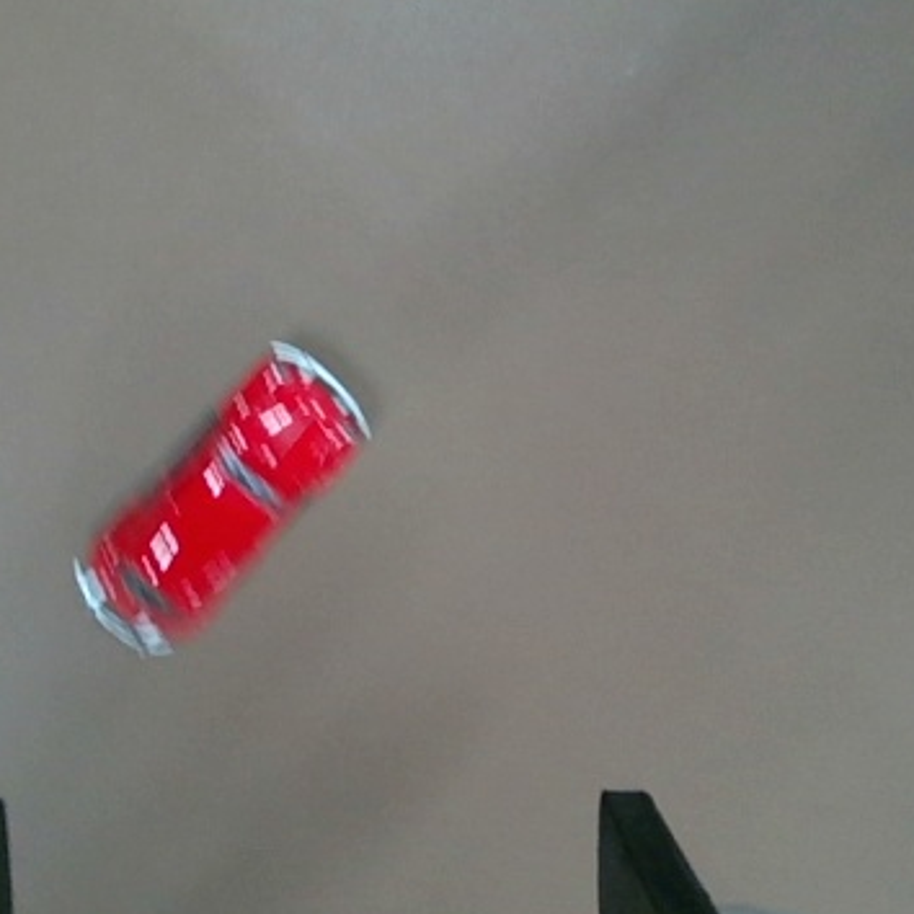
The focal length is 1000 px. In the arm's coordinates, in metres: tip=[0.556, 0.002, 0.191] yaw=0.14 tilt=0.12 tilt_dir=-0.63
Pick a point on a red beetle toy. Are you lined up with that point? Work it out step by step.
Red beetle toy: at (153, 574)
Going straight down, the gripper lands at: (294, 519)
Error right in the image ≈ -0.049 m
Error up in the image ≈ -0.015 m
Image right, in the arm's axes = (cos(yaw), sin(yaw)) = (cos(0.14), sin(0.14)) = (0.990, 0.140)
Image up, in the arm's axes = (-sin(yaw), cos(yaw)) = (-0.140, 0.990)
Move = error right × image right + error up × image up = -0.049 × (0.990, 0.140) + (-0.015) × (-0.140, 0.990) = (-0.046, -0.022) m
New position = tip + move = (0.556, 0.002) + (-0.046, -0.022) = (0.510, -0.020) m
Distance to move = √((-0.046)² + (-0.022)²) = 0.051 m
Lined up (within 0.02 m)? 0.051 ≥ 0.02, so no
